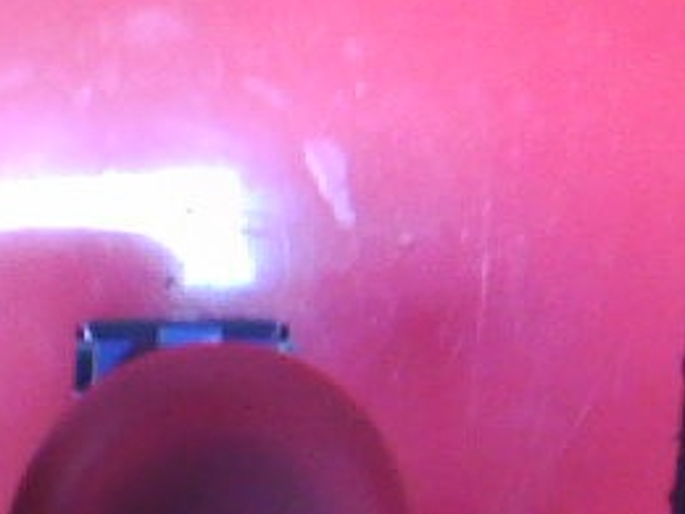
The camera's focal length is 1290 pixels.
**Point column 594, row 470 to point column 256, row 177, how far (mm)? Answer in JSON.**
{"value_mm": 69}

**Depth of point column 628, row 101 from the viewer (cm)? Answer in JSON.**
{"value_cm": 21.1}

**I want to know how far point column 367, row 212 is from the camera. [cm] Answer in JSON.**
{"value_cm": 20.2}

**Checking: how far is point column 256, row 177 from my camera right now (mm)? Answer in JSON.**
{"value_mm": 199}

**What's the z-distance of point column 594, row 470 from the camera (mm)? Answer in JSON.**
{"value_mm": 208}

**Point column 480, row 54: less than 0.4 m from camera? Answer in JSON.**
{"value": true}

